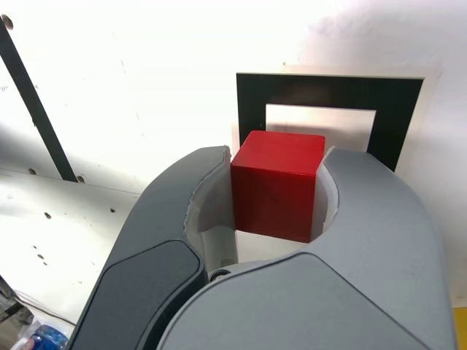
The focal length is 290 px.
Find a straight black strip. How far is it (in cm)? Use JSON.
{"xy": [33, 101], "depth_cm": 23.5}
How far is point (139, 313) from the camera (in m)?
0.061
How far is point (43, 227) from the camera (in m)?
0.354
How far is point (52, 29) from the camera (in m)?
0.191
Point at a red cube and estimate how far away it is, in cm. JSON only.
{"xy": [274, 164], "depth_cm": 12.1}
